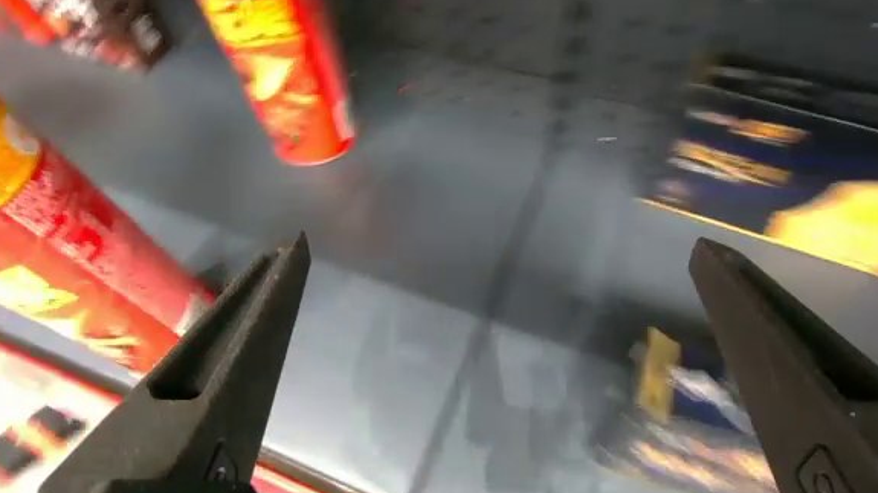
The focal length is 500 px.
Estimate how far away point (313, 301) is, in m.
0.35
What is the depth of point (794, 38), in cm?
29.2
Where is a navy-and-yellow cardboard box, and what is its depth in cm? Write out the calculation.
Pixel: (814, 164)
Endpoints: (791, 246), (841, 86)
Span in the image = sqrt((841 - 791)**2 + (246 - 86)**2) = 168 px
Real span ~ 11.3 cm
Distance = focal length * real span / span in the image = 500 * 11.3 / 168 = 33.6 cm
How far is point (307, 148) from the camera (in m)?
0.39
